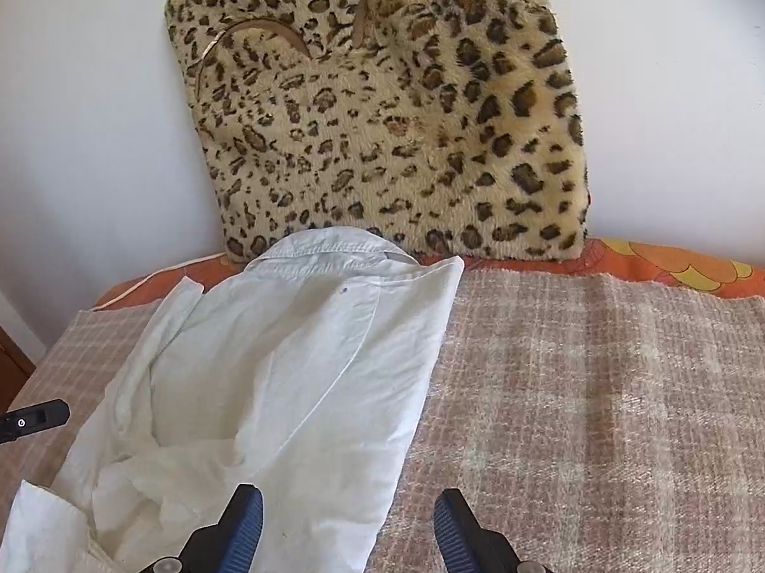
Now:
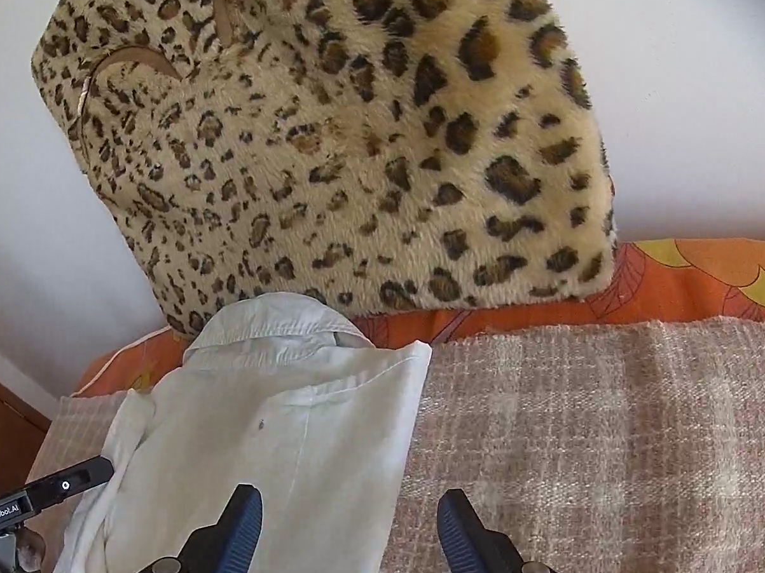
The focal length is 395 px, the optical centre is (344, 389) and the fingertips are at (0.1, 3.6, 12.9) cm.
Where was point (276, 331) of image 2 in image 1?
[345, 249]
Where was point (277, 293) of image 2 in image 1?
[345, 226]
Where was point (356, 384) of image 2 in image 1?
[413, 277]
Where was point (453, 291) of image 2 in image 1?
[477, 241]
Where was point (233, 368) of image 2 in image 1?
[299, 273]
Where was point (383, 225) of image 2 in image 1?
[438, 192]
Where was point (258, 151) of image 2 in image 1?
[359, 125]
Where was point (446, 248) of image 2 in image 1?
[478, 212]
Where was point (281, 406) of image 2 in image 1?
[357, 284]
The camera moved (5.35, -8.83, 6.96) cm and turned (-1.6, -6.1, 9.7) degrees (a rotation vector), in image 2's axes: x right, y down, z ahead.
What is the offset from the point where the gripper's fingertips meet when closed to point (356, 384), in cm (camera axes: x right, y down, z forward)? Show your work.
Same point in image 1: (413, 277)
Lens distortion: small
Corrected for the turn = (413, 277) rotated by (1.6, 6.1, -9.7) degrees = (436, 248)
Shift in y = 248 - 384 = -136 px
Pixels from centre = 248 - 389 = -141 px
Depth = (focal length * move down - pixels from centre * move ahead) / shift = (395 * (-8.83) - (-141) * 6.96) / (-136) = (-3487.85 - (-981.36)) / (-136) = -2506.49 / (-136) = 18.4 cm
Right of the camera = (x - centre x) * depth / focal length = (356 - 344) * 18.4 / 395 = 0.6 cm
Down from the camera = (y - centre y) * depth / focal length = (384 - 389) * 18.4 / 395 = -0.2 cm
Offset = (right, down, depth) - fingertips = (0.6, -0.2, 18.4) - (0.1, 3.6, 12.9) = (0.5, -3.8, 5.5) cm
If I closed now, would that point be between the fingertips? no
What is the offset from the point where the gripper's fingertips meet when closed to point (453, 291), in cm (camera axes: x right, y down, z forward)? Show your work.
Same point in image 1: (477, 241)
Lens distortion: too large to triangulate
Estimated depth ~ 18.8 cm
Right of the camera ~ 5.5 cm
Down from the camera ~ -4.9 cm
Offset = (right, down, depth) - fingertips = (5.5, -4.9, 18.8) - (0.1, 3.6, 12.9) = (5.4, -8.5, 5.9) cm
If I closed now, would that point be between the fingertips? no
